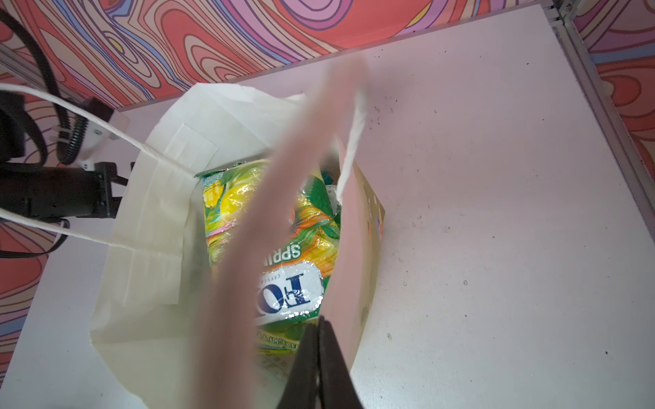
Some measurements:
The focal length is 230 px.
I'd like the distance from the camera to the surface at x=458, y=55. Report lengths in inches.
About 16.9 in.
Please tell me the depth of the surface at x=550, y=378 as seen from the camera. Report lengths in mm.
About 261 mm.
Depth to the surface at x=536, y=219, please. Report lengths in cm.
About 31.2 cm.
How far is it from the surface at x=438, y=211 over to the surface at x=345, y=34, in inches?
About 16.3 in.
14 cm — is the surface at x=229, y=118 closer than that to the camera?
No.
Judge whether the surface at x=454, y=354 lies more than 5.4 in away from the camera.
Yes.
